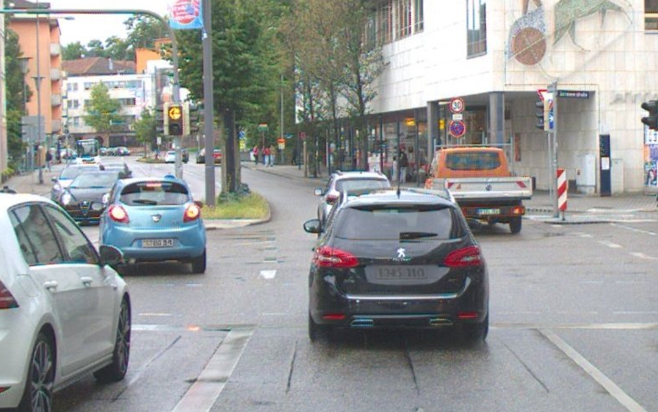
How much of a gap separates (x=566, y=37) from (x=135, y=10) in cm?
1895

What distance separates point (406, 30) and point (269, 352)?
5940cm

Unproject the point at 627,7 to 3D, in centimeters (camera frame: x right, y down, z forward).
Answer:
(1123, -714, 5059)

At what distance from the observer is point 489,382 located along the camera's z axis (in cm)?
1080

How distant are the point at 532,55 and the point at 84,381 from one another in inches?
1638

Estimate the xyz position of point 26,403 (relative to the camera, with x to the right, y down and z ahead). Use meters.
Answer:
(-1.74, 1.09, 8.19)

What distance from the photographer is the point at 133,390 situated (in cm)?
1057

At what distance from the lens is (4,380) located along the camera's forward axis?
7995 millimetres

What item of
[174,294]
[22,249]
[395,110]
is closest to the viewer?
[22,249]

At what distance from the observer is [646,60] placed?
5078 centimetres

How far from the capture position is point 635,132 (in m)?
50.8

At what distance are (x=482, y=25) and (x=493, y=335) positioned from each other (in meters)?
39.4

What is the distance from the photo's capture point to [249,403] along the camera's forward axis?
32.7ft

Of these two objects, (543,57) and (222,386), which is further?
(543,57)

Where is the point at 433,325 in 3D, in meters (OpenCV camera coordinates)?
(0.95, 1.04, 12.41)

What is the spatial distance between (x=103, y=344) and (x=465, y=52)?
44.7 m

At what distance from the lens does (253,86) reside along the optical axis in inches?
1735

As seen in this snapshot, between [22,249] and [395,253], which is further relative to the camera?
[395,253]

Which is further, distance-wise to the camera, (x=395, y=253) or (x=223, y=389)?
(x=395, y=253)

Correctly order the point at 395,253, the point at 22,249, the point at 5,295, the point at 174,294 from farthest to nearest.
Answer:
the point at 174,294
the point at 395,253
the point at 22,249
the point at 5,295

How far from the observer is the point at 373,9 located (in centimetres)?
7730

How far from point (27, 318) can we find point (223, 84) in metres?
35.6

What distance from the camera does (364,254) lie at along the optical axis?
12.5m
